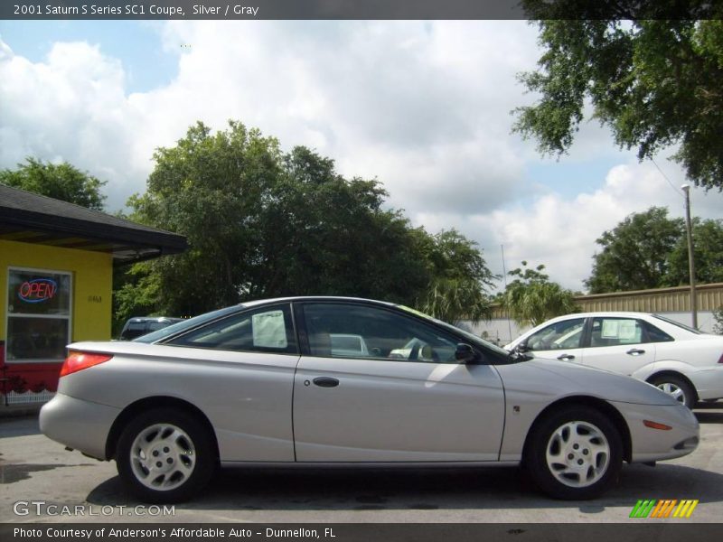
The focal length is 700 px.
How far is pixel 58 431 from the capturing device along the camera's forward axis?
512cm

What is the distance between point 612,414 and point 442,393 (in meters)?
1.34

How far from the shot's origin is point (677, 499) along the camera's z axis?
5266 millimetres

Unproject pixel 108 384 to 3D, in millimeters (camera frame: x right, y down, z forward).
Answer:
(-1846, 829, 5078)

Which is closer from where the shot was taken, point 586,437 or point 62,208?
point 586,437

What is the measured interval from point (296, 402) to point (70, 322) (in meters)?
9.98

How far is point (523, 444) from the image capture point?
203 inches

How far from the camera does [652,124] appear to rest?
1772 centimetres

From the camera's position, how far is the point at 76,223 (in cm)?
1201

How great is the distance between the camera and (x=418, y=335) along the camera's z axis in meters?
5.41

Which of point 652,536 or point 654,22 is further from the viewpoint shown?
point 654,22

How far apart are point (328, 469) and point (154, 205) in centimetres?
3451

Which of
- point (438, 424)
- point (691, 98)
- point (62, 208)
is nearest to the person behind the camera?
point (438, 424)

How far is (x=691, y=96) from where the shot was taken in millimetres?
16297

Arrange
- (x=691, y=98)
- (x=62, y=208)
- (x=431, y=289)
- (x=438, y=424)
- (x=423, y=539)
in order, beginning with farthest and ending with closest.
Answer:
(x=431, y=289), (x=691, y=98), (x=62, y=208), (x=438, y=424), (x=423, y=539)

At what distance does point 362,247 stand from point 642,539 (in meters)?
32.8

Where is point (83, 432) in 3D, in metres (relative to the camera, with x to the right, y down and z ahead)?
(-2.02, 1.17, 5.06)

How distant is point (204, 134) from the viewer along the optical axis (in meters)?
41.5

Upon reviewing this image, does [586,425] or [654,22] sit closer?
[586,425]

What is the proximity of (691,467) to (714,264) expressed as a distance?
56.7 meters

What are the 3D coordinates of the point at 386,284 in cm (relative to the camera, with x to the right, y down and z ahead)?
(130, 69, 3634)

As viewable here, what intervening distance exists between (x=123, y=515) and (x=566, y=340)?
684 centimetres

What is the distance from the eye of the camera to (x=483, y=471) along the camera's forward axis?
20.6ft
